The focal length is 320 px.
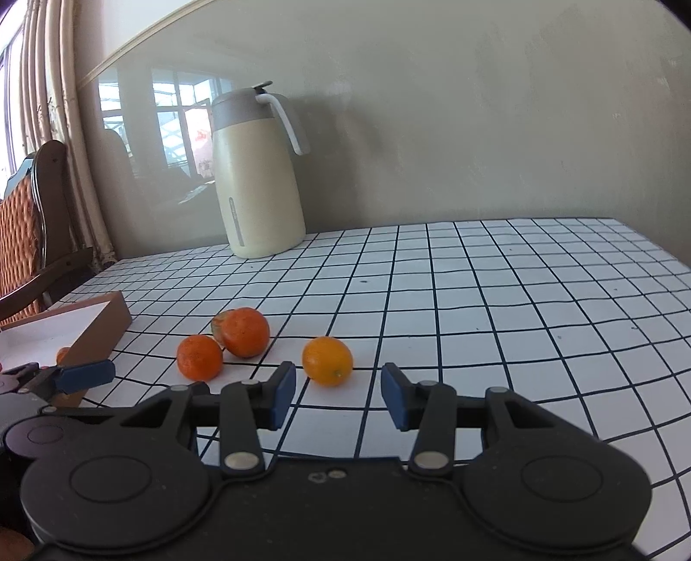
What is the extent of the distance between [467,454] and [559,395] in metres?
0.078

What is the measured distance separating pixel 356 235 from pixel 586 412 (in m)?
0.430

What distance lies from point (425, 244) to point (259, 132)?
29.5 cm

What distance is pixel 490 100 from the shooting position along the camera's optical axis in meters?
0.426

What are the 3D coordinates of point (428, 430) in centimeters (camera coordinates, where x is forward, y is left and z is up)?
(6.9, -2.1, -3.2)

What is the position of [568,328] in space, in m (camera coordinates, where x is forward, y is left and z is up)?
(0.216, -0.188, -0.028)

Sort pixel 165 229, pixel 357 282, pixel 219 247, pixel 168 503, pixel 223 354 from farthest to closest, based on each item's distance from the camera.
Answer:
pixel 165 229 → pixel 219 247 → pixel 357 282 → pixel 223 354 → pixel 168 503

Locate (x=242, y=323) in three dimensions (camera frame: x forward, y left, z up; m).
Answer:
(0.251, 0.078, -0.023)

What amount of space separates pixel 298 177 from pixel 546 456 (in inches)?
23.00

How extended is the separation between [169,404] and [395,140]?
532 millimetres

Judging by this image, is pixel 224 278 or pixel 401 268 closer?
pixel 401 268

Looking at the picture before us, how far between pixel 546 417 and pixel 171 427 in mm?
95

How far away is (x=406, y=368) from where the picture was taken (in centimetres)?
22.3

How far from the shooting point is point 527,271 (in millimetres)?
316

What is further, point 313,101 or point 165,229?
point 165,229

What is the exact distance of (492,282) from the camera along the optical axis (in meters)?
0.309

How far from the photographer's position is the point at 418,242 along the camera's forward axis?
44.8 centimetres

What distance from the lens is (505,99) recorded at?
41.9 centimetres

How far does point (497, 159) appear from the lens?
0.470 meters

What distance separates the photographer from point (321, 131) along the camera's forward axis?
0.519 m

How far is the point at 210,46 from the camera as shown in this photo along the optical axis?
0.468m

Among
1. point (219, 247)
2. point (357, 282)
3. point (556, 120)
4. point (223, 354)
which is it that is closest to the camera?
point (223, 354)
